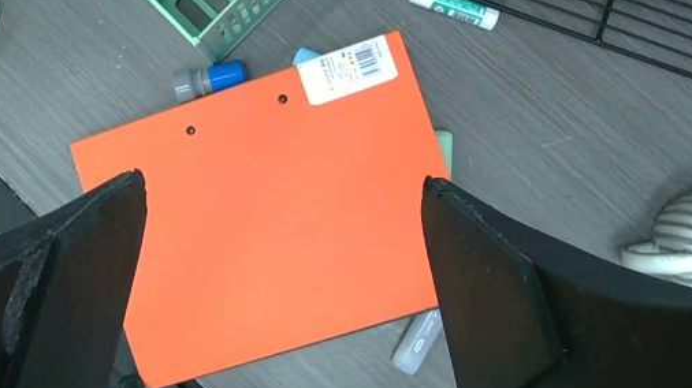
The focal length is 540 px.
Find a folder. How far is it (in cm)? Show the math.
Location: (285, 245)
Endpoints: (235, 86), (314, 342)
Size in pixels = √((314 − 235)² + (342 − 86)²) = 268 px
True size ≈ 23.3 cm
Distance from the camera = focal length × true size / size in pixels = 540 × 23.3 / 268 = 46.9 cm
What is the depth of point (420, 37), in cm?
50.2
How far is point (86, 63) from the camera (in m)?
0.517
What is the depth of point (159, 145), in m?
0.481
